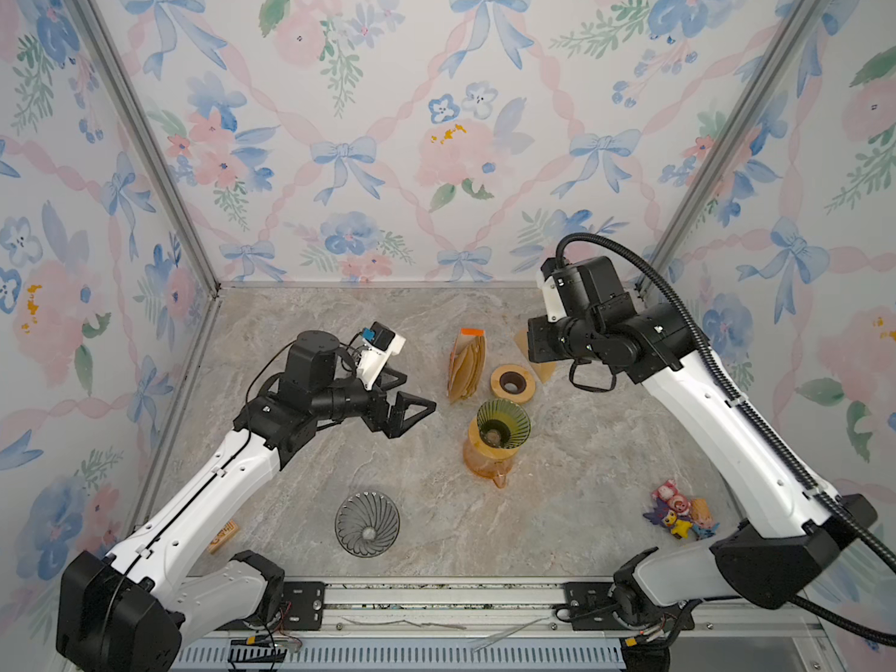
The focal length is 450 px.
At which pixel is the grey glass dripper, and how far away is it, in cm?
(365, 518), 81.8 cm
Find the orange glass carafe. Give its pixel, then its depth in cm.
(498, 468), 91.9 cm
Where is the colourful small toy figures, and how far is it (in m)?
(672, 509), 0.838 m
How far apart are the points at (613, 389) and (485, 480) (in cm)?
40.6
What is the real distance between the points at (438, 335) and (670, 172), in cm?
65.1
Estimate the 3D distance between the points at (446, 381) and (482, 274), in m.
0.38
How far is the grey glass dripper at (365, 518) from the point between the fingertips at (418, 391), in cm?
27.6
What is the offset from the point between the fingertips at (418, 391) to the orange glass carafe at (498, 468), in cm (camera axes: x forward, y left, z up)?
19.4, -17.0, -18.2
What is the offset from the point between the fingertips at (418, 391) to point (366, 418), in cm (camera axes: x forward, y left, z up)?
-5.8, 8.0, -3.2
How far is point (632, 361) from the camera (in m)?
0.48
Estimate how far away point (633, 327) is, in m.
0.47
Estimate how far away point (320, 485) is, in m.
0.89
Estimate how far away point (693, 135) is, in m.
0.97
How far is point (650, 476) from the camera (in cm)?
90.7
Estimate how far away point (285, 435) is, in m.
0.54
